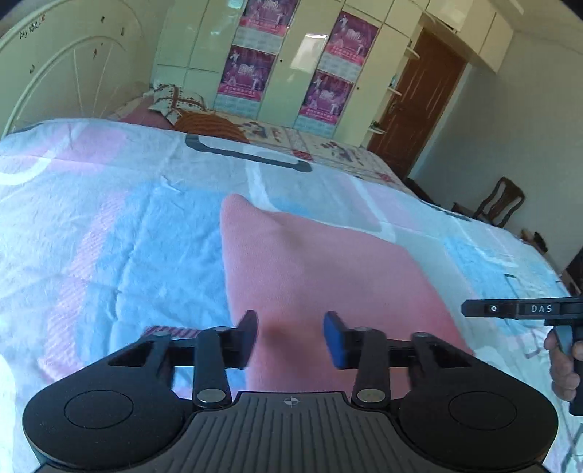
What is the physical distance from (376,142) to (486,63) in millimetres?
1836

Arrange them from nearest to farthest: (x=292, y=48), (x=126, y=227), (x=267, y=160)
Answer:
(x=126, y=227)
(x=267, y=160)
(x=292, y=48)

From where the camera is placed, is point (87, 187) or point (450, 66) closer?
point (87, 187)

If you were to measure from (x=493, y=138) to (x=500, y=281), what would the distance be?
2.86m

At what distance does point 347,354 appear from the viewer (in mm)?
98

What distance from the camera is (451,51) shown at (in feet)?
7.28

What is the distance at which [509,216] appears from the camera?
6.904 feet

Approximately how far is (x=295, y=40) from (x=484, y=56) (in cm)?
219.7

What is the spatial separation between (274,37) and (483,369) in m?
2.39

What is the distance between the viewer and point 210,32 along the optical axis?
1534mm

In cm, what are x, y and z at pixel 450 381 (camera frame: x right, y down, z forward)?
(4.3, 3.5, 6.0)

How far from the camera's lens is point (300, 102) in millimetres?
2133

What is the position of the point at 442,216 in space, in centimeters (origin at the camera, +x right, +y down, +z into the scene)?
(37.4, -9.1, 60.8)

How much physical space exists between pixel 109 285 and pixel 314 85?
94.35 inches

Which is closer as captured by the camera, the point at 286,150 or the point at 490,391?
the point at 490,391

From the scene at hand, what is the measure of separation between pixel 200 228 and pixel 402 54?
8.842 feet

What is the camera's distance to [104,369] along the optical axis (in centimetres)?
6.1

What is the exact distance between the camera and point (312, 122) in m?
2.29

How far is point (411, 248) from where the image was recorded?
0.42 metres

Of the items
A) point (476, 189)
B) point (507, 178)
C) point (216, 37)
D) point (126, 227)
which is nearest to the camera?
point (126, 227)

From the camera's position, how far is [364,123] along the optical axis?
7.875 feet

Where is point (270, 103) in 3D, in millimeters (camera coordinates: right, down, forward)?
(-184, -1271, 2084)
